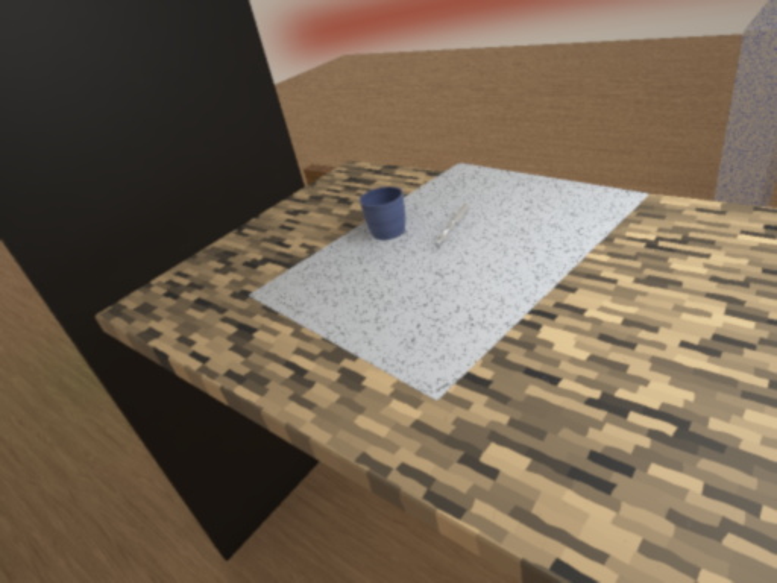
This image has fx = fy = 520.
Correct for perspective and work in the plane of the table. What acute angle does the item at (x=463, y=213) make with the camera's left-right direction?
63°
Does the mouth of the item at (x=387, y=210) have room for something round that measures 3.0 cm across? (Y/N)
Y
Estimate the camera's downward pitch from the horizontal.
34°
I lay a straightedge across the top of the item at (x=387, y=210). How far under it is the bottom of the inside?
5.2 cm
